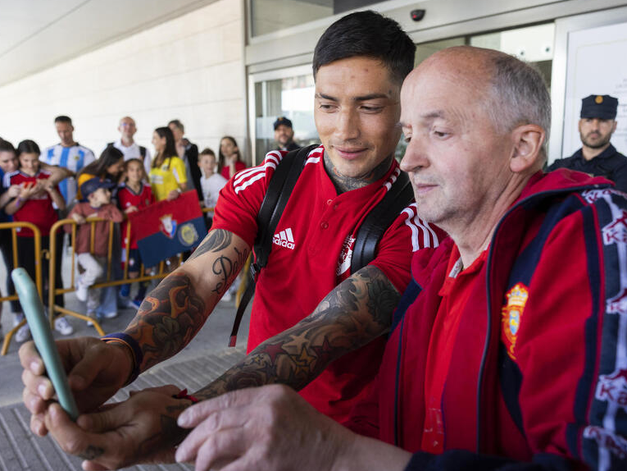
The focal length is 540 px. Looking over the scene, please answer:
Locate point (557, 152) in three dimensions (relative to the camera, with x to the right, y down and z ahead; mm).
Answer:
(1921, -654, 4133)

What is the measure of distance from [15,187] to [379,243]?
15.4 ft

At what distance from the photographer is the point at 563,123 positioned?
13.3 feet

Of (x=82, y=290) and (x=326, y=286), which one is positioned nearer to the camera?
(x=326, y=286)

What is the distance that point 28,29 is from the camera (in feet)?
34.7

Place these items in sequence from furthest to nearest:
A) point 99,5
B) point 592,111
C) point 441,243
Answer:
1. point 99,5
2. point 592,111
3. point 441,243

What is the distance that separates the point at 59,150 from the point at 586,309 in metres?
7.44

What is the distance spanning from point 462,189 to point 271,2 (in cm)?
701

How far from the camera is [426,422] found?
1.10 metres

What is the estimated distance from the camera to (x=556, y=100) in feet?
13.3

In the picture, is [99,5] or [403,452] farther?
[99,5]

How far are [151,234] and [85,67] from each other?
9.58 metres

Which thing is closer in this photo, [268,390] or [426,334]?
[268,390]

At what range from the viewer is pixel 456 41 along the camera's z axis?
191 inches

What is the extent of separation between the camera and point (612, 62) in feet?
12.0

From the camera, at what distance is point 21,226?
5004 millimetres

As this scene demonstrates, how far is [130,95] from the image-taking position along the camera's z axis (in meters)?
11.0

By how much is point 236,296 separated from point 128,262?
1.49 m

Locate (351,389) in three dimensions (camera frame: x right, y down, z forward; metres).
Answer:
(0.11, 0.43, 1.51)

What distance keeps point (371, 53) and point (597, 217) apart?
825mm

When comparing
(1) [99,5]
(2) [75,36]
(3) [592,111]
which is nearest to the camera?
(3) [592,111]

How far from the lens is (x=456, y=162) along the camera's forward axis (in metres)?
1.09

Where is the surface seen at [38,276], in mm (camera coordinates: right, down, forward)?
(-2483, 371, 5000)
